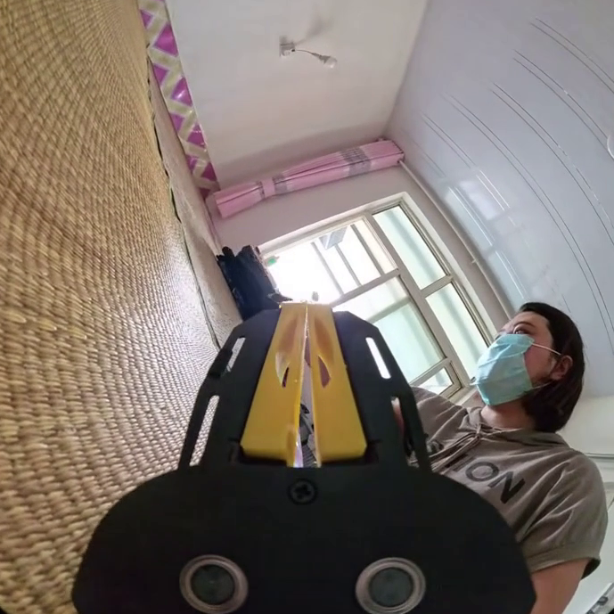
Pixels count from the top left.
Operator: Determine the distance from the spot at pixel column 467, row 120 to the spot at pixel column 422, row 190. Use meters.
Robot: 0.93
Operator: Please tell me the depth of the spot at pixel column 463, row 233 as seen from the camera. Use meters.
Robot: 2.07
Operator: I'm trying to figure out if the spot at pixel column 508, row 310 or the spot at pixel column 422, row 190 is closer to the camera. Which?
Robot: spot at pixel column 508, row 310
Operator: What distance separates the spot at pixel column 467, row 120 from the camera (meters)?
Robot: 1.38
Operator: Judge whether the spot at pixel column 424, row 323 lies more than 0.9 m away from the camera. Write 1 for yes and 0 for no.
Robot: 1
